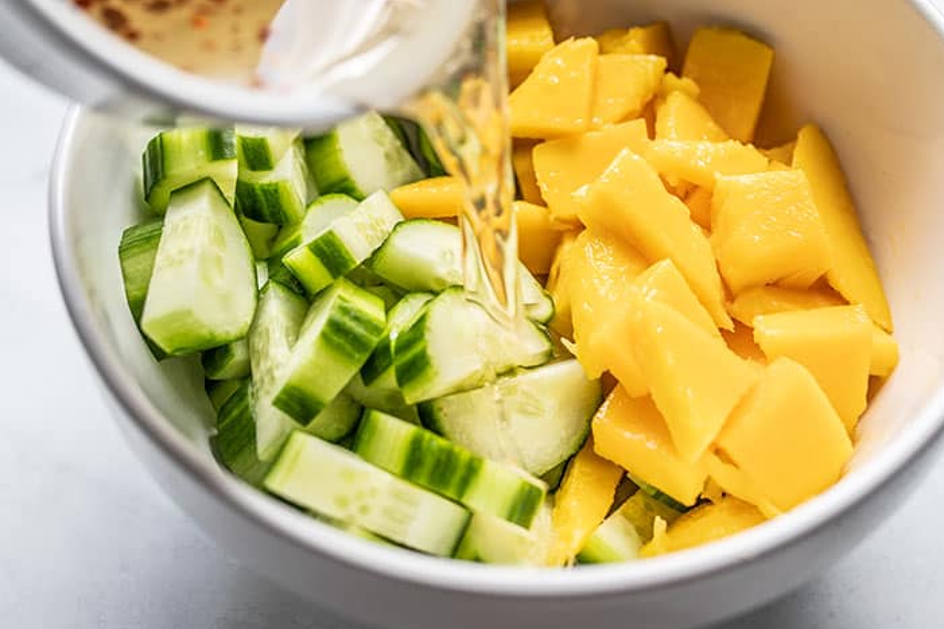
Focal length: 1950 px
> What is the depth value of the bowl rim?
0.314 meters
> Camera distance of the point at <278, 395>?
0.357 meters
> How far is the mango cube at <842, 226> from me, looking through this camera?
0.413 meters
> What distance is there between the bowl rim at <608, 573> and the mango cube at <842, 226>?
0.125 meters
